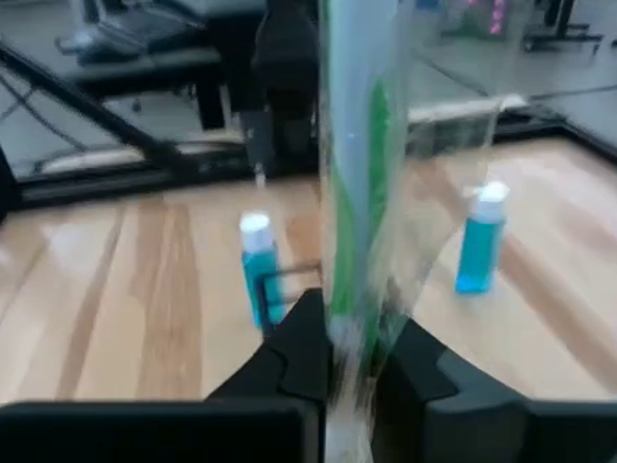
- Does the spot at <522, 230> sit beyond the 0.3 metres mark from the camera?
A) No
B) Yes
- B
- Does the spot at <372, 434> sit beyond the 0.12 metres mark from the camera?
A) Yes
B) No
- B
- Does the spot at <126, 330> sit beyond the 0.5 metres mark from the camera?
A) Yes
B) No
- B
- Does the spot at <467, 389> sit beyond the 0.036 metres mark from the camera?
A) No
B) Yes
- B
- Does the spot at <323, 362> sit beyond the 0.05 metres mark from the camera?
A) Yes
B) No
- A
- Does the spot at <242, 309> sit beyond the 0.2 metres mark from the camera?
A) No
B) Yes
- B
